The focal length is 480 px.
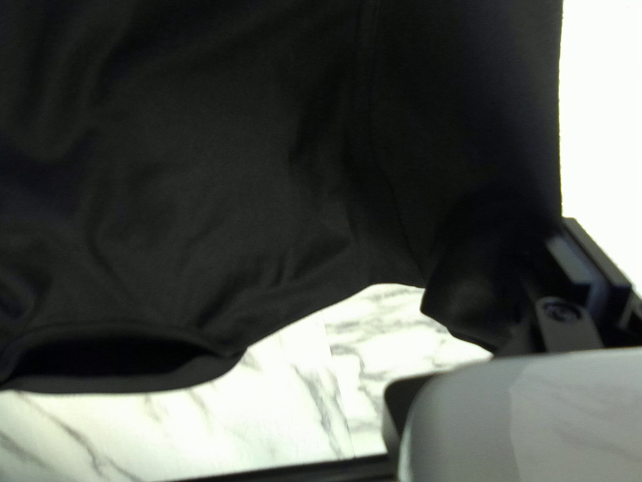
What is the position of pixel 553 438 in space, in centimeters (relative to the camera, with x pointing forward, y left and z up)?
(6.2, -3.1, -2.6)

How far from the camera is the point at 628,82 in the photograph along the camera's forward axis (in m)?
0.242

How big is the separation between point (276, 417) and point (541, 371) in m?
0.325

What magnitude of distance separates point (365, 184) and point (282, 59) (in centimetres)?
7.2

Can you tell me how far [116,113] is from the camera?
248mm

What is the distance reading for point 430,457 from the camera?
0.064 m

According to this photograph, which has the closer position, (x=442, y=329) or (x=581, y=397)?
(x=581, y=397)

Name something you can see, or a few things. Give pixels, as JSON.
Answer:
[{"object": "sleeve cloth", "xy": [487, 161]}]

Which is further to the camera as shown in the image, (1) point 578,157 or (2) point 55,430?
(2) point 55,430

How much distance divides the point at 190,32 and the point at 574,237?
0.611 ft

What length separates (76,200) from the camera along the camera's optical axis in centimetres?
26.2

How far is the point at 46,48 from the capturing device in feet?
0.772

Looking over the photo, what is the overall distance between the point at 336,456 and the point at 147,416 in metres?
0.152

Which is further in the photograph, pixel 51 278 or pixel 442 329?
pixel 442 329

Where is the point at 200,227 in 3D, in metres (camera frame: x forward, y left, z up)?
(0.265, 0.065, 0.007)

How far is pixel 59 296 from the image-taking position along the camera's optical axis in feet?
1.005

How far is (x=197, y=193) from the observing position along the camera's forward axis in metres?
0.257

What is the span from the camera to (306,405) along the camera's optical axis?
361 millimetres
